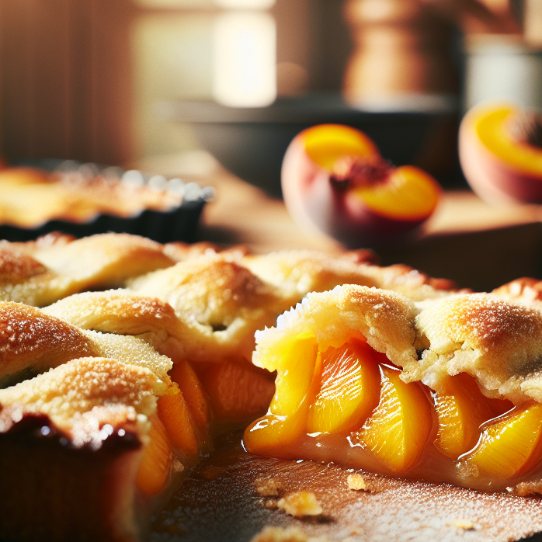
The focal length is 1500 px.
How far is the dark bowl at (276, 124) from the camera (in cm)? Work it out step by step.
Edge pixels: (161, 116), (457, 100)
Physical span: about 14.8 cm
Span in the image = sqrt((457 - 161)^2 + (116 - 100)^2) = 296 px
Distance from the camera = focal length * physical span / span in the image = 1500 * 14.8 / 296 = 75.0 cm
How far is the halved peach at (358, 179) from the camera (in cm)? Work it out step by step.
Edge pixels: (290, 142), (421, 223)
Physical span: about 6.8 cm
Span in the image = sqrt((421 - 290)^2 + (223 - 142)^2) = 154 px
Distance from the camera = focal length * physical span / span in the image = 1500 * 6.8 / 154 = 66.2 cm
